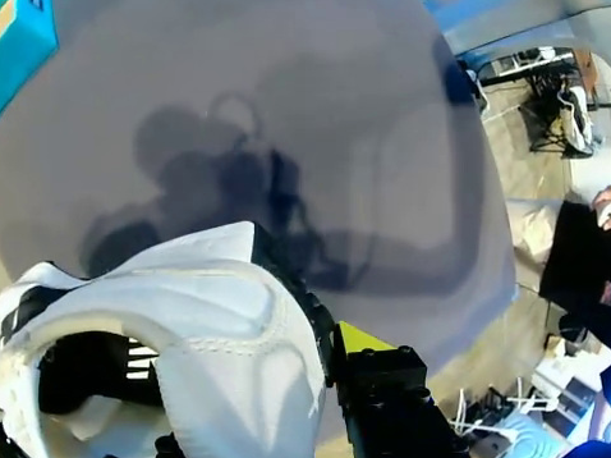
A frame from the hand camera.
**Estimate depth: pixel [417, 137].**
16.1 inches.

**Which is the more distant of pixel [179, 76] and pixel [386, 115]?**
Pixel [386, 115].

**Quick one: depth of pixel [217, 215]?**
14.1 inches.

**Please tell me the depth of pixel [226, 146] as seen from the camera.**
13.5 inches.

